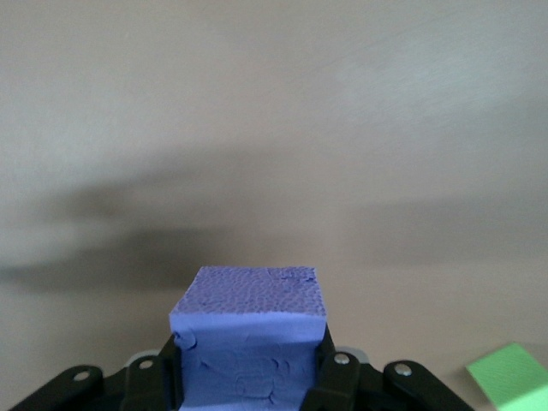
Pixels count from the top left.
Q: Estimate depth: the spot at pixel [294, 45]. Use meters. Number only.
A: 0.304
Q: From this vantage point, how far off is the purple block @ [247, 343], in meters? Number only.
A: 0.123
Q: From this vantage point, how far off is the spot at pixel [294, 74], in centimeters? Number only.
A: 30.9
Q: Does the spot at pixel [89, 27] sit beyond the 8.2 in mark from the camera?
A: Yes
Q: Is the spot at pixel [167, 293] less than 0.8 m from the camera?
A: Yes
